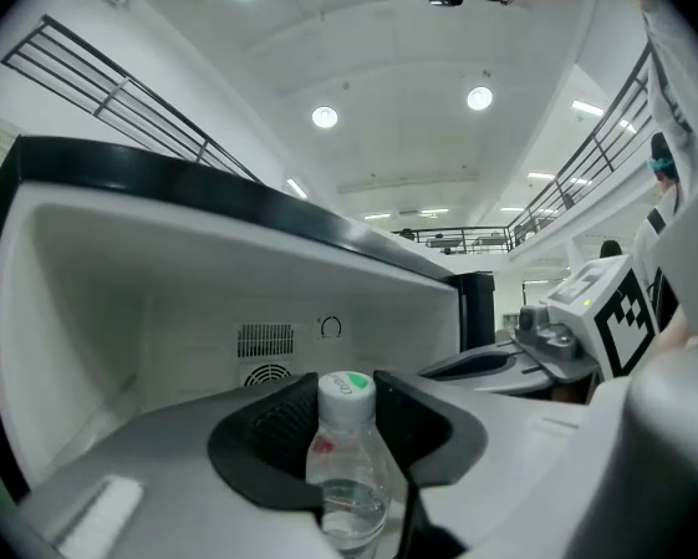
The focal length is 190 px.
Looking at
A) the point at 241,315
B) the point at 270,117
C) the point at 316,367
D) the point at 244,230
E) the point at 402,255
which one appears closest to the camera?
the point at 244,230

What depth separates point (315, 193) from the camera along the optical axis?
604.8cm

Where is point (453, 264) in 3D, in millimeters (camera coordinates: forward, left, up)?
(4072, -2446, 354)

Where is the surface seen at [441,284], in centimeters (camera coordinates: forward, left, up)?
(20.9, -10.8, -0.6)

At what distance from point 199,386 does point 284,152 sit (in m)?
5.43

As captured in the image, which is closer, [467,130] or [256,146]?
[256,146]

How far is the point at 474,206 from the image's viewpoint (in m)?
6.84

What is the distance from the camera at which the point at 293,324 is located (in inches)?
11.71

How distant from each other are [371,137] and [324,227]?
19.430 ft

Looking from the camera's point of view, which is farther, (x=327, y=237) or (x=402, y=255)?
(x=402, y=255)

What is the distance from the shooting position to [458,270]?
13.061 feet

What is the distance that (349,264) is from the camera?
112 mm

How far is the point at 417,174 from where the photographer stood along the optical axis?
578.8 centimetres

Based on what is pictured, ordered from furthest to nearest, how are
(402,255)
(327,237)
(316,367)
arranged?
(316,367) > (402,255) > (327,237)

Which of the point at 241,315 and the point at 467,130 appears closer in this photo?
the point at 241,315

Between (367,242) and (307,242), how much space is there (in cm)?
4.6

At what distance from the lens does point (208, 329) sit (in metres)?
0.21

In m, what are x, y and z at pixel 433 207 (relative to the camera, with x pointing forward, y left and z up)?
(7.482, -3.671, 3.139)

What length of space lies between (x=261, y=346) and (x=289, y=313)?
68 millimetres

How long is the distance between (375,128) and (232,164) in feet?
12.18

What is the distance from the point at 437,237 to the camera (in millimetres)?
5873

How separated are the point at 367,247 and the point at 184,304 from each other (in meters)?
0.24

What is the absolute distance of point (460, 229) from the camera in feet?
17.74
